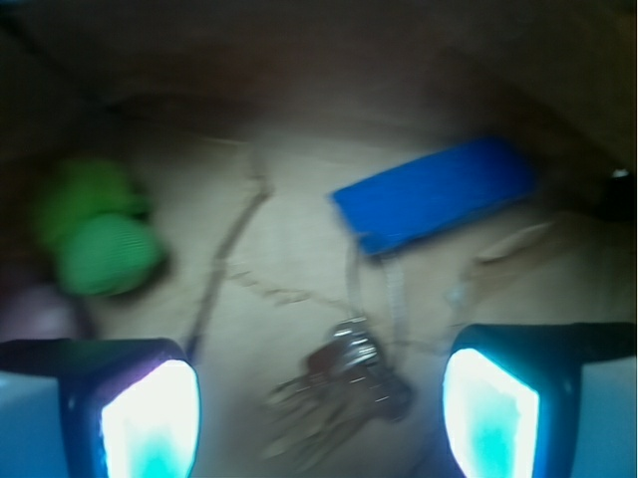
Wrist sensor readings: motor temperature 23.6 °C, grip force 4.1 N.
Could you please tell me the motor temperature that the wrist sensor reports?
The motor temperature is reported as 23.6 °C.
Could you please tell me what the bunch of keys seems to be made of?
Shiny metal
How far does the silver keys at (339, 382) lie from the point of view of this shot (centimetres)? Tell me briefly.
12.8 cm from the camera.
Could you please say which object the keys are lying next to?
The blue rectangular tag
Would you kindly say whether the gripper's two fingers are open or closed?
The gripper's two fingers are open, with a wide gap between them.
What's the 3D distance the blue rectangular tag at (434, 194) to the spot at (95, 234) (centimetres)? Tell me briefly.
Roughly 13.0 cm in a straight line.
